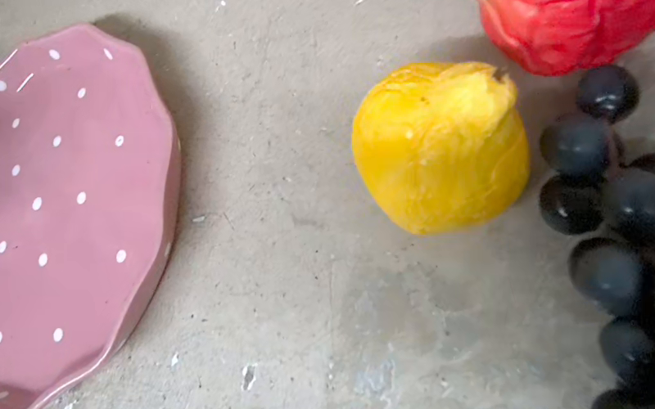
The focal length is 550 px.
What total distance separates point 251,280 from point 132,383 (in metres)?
0.07

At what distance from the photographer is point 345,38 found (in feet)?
0.84

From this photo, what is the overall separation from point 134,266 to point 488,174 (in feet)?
0.53

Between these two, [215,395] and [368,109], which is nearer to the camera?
[368,109]

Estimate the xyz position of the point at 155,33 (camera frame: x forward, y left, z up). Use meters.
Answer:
(0.300, 0.100, 0.092)

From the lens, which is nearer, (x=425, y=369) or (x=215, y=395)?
(x=425, y=369)

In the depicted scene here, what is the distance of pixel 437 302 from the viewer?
21.7 centimetres

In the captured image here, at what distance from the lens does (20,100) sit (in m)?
0.31

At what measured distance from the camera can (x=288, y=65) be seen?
262mm

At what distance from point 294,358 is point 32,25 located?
0.917 feet

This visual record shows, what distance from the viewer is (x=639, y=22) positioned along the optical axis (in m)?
0.17

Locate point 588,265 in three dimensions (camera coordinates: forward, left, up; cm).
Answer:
(17.1, -7.1, -1.5)

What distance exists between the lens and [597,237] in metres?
0.20

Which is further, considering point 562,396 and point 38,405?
point 38,405

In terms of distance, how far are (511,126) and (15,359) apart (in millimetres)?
251

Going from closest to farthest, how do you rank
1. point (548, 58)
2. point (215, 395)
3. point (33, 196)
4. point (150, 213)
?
point (548, 58) → point (215, 395) → point (150, 213) → point (33, 196)

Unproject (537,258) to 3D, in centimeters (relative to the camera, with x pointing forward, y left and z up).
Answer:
(20.9, -7.1, -1.6)

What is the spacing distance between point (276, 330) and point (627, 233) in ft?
0.42

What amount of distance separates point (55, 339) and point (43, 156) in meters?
0.10

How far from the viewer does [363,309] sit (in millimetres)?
225

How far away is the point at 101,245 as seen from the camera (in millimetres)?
264

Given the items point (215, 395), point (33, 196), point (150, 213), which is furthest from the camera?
point (33, 196)

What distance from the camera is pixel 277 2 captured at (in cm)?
27.4
